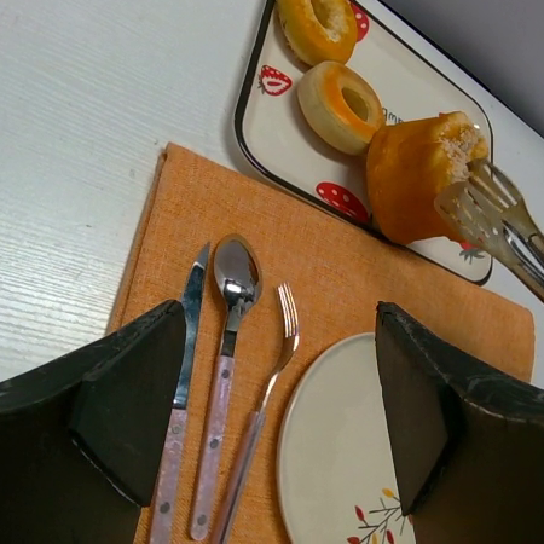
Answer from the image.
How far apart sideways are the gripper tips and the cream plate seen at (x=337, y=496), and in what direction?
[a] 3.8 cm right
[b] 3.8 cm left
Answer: a
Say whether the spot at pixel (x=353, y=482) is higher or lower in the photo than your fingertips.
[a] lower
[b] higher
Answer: a
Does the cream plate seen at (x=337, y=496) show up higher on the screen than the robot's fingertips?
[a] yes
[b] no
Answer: b
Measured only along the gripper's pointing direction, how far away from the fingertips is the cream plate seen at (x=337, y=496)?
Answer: 0.7 cm
